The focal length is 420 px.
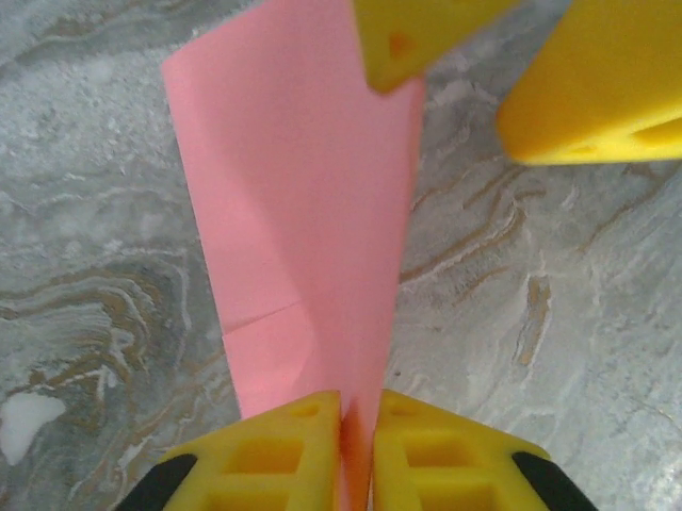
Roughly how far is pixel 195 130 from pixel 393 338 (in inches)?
3.84

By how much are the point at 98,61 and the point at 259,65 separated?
6.9 centimetres

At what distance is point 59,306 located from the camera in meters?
0.133

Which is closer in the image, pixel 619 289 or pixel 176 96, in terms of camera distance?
pixel 619 289

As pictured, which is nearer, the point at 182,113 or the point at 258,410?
the point at 258,410

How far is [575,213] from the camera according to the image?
0.377 ft

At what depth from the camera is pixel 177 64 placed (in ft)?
0.508

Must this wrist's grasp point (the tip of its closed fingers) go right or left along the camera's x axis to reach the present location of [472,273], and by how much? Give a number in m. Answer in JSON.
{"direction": "right", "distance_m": 0.033}

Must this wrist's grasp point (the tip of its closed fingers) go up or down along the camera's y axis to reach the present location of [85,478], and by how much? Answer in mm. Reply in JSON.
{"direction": "down", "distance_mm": 27}

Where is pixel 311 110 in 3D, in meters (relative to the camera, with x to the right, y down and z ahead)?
(-0.011, -0.048, 0.137)

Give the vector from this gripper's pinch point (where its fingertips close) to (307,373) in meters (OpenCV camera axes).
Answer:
(-0.012, -0.003, 0.020)

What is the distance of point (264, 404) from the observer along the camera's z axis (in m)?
0.112

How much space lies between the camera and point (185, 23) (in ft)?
0.528

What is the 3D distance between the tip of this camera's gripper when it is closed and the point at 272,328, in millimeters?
36

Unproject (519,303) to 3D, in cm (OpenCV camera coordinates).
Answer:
(4.6, 1.3, 11.0)

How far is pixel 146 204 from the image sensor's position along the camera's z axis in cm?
13.9

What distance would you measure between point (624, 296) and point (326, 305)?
3.07 inches

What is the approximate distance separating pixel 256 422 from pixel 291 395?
3.8 cm

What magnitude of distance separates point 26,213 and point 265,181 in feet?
0.295

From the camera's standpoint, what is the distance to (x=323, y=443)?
6.6 centimetres

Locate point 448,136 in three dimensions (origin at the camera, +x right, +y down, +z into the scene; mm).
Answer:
(31, -37, 128)

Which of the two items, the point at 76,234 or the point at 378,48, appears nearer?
the point at 378,48

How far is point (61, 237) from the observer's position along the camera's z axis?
0.141 meters

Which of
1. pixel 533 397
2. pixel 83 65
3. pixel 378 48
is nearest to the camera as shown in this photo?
pixel 378 48

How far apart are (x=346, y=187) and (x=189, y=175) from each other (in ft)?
0.179

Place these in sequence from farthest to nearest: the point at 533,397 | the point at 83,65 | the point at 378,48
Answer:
the point at 83,65
the point at 533,397
the point at 378,48

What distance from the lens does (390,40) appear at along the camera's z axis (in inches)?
2.17
